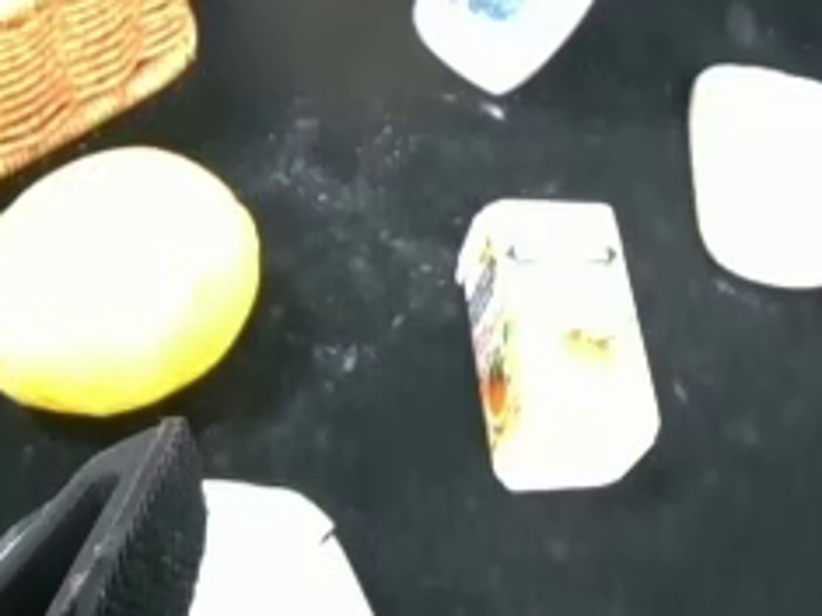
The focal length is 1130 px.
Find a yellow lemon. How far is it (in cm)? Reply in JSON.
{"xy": [117, 271], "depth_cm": 28.8}
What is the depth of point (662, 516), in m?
0.361
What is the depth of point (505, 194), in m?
0.393
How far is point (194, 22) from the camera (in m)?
0.366
